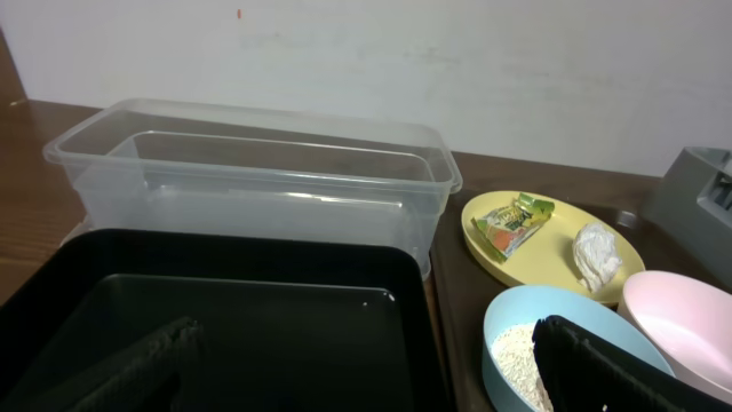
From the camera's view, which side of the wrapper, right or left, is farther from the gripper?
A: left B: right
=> B
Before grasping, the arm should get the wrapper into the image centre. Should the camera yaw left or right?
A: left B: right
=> B
